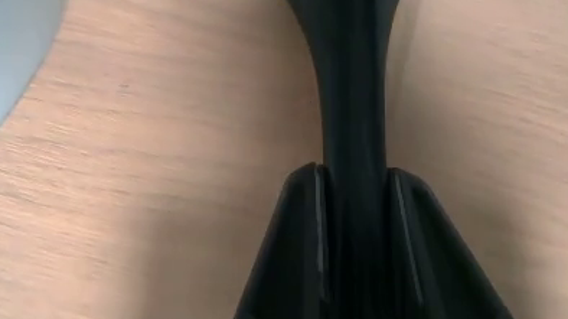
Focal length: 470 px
Query: How far into the scene is the spot at pixel 30,266, counting from the camera in millimetres? Answer in JSON.
Result: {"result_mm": 136}
Query: Not the pixel distance, the real one: how far is the spot at pixel 52,186 from the spot at pixel 235,158 in millimetres? Answer in JSON.
Result: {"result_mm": 55}
Query: Looking at this photo, what's the depth of the spot at pixel 52,186 in millimetres? Answer in JSON.
Result: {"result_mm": 146}
Query: From the camera, how far is the spot at pixel 65,181 in millimetres? Answer in JSON.
Result: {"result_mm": 147}
Query: Roughly how far is the spot at pixel 30,266 from the spot at pixel 22,18 in the actual scene in millimetres? Answer in JSON.
Result: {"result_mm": 73}
Query: The spot at pixel 235,158: more than 100 mm from the lens or not? Answer in JSON.
Result: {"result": true}
Query: What distance is the spot at pixel 28,231 from the camera at in millimetres? Answer in JSON.
Result: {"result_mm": 140}
